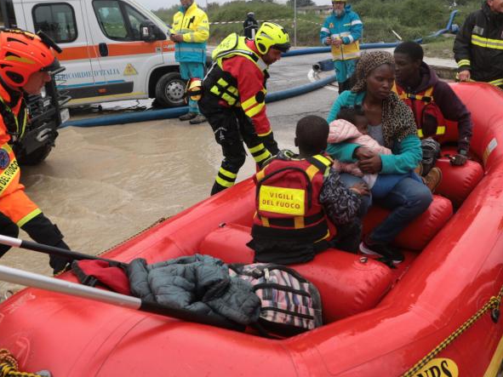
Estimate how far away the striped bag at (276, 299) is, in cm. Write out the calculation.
Edges: (229, 266), (321, 325)
True size ≈ 43.4 cm
Size in pixels = √((321 − 229)² + (325 − 266)²) = 109 px
Focal length ≈ 510 px
Depth = focal length × true size / size in pixels = 510 × 43.4 / 109 = 203.1 cm
